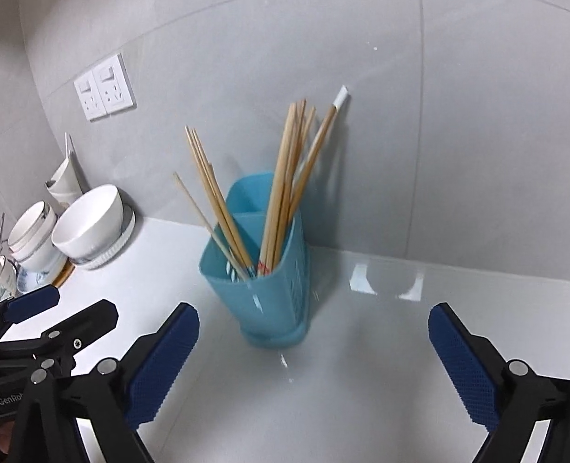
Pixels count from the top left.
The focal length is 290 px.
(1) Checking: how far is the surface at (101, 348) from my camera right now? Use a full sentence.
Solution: Along the camera's viewing axis, the surface at (101, 348) is 33.6 centimetres out.
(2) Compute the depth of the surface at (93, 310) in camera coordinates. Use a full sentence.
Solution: In camera coordinates, the surface at (93, 310) has a depth of 12.6 centimetres.
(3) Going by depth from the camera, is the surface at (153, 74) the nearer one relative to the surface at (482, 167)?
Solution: no
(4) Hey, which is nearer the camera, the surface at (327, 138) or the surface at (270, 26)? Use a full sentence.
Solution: Of the two, the surface at (327, 138) and the surface at (270, 26), the one nearest the camera is the surface at (270, 26).
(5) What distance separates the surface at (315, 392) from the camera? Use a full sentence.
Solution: The estimated depth of the surface at (315, 392) from the camera is 26.0 centimetres.
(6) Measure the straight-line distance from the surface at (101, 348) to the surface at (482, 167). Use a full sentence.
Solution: The estimated distance from the surface at (482, 167) to the surface at (101, 348) is 53.9 centimetres.
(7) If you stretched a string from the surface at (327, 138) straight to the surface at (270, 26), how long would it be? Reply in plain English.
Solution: Straight-line distance, the surface at (327, 138) to the surface at (270, 26): 12.9 centimetres.
